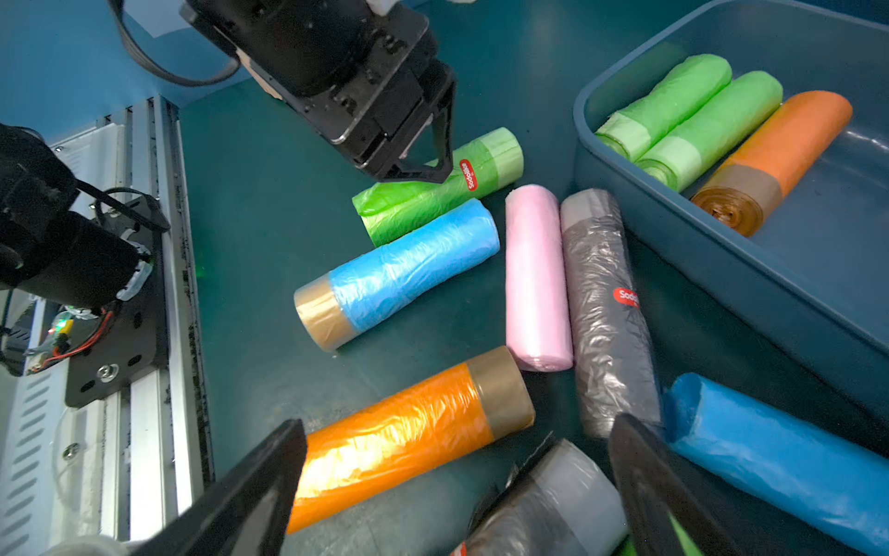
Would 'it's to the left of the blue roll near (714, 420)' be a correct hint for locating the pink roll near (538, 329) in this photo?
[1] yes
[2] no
[1]
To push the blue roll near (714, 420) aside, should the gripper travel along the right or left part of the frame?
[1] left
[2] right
[2]
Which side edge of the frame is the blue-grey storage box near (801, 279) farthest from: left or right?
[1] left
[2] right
[1]
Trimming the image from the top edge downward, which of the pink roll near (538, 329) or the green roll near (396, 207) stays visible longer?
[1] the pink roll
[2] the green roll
[1]
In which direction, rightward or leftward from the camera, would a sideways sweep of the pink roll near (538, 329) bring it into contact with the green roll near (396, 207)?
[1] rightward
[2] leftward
[2]
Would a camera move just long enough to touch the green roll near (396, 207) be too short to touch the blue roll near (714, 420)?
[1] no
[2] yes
[1]
